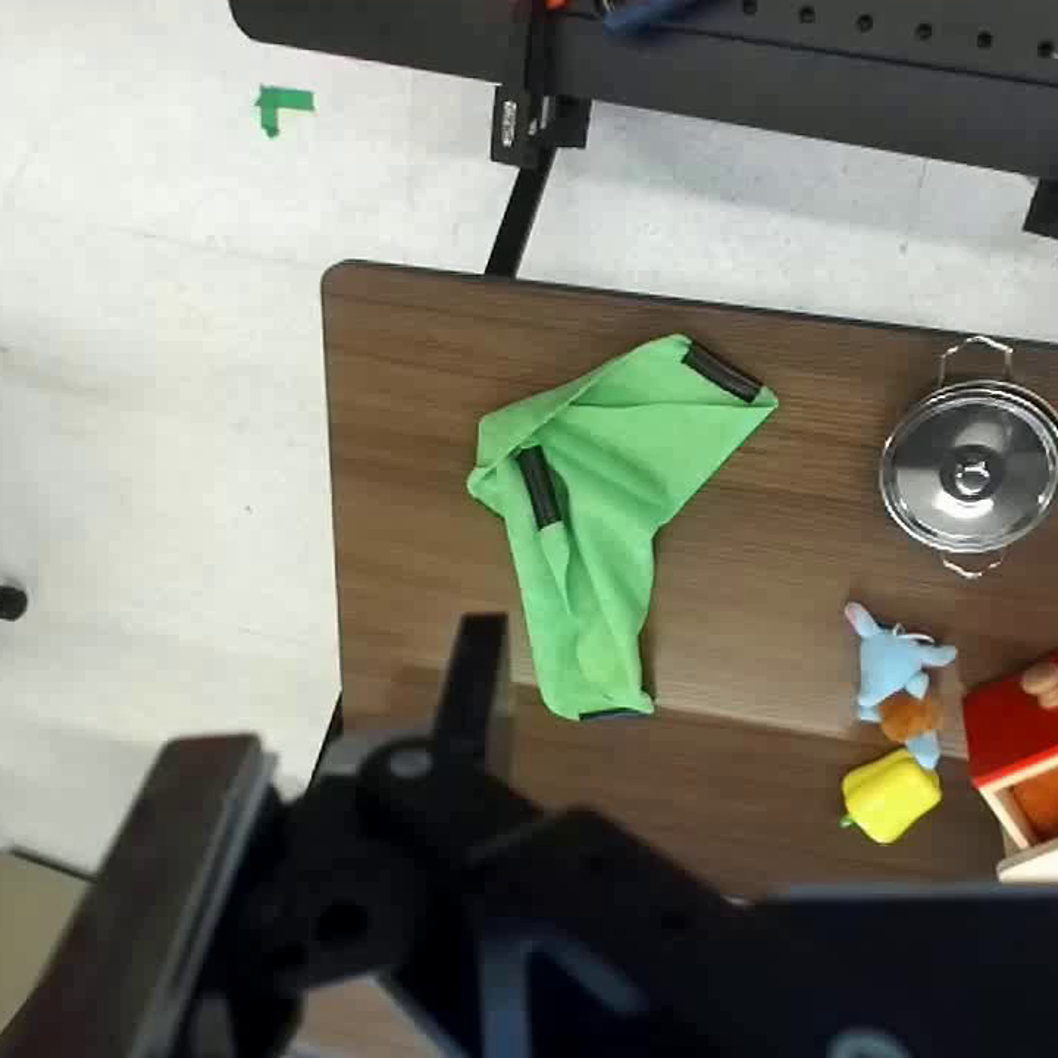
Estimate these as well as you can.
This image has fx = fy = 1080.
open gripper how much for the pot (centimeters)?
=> 9.6 centimeters.
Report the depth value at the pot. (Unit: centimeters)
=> 59.1 centimeters.
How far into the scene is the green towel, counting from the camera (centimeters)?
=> 66.5 centimeters.
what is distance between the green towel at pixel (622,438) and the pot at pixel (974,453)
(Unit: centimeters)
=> 20.8 centimeters.
